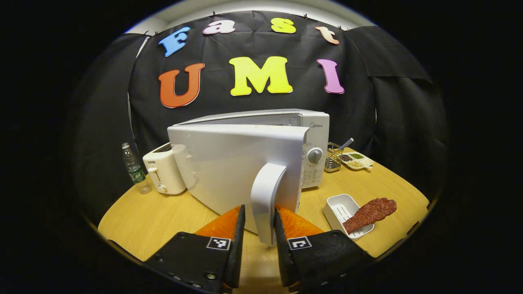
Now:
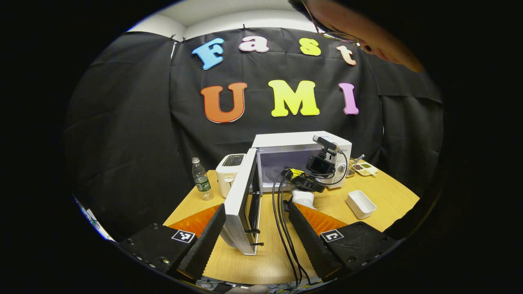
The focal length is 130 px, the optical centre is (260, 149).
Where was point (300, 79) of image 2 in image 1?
[268, 55]
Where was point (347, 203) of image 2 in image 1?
[323, 212]
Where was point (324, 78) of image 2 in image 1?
[299, 54]
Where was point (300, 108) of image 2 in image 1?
[267, 85]
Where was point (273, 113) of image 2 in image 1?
[232, 92]
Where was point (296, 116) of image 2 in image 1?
[263, 95]
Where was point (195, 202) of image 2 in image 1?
[134, 196]
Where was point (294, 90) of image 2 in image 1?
[260, 66]
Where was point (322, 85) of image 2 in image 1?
[296, 61]
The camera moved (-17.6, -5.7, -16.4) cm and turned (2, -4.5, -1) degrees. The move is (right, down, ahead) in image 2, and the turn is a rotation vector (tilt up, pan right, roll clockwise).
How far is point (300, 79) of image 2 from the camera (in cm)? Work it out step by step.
Same point in image 1: (268, 55)
Lens distortion: too large to triangulate
Estimated depth ≈ 76.4 cm
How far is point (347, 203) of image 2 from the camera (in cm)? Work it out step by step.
Same point in image 1: (323, 212)
Lens distortion: too large to triangulate
Estimated depth ≈ 39.4 cm
